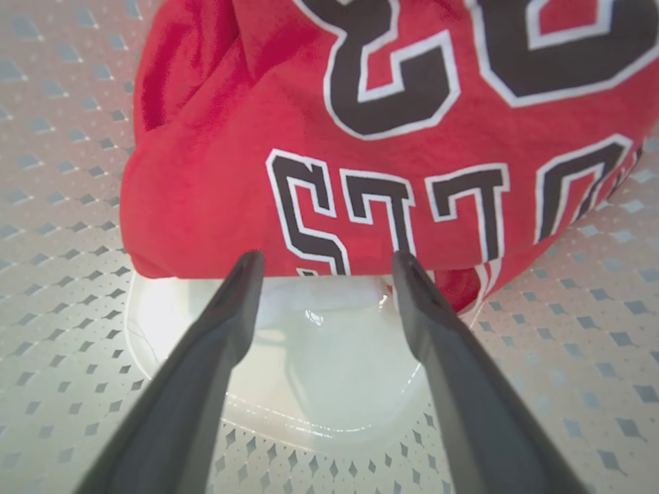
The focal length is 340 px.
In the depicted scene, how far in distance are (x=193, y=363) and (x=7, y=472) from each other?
121 millimetres

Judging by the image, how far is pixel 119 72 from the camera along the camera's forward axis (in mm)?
135

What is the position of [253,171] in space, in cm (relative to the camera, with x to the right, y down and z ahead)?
(-2.9, -3.0, 13.2)

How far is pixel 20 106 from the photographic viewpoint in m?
0.106

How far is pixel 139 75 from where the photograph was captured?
0.142 metres

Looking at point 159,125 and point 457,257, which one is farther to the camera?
point 159,125

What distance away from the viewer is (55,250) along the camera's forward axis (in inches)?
5.62

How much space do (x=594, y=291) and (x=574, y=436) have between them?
0.053m

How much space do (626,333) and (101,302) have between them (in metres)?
0.231

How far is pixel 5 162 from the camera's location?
0.359 feet

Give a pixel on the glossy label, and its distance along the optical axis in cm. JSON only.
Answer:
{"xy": [312, 363], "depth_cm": 21.0}

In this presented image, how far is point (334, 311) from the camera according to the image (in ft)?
0.675

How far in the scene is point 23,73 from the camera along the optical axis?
0.336 feet

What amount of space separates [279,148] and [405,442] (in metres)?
0.178

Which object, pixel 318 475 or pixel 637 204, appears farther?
pixel 318 475

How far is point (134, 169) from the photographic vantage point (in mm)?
150

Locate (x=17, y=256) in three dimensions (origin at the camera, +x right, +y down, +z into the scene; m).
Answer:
(-0.118, 0.004, 0.127)
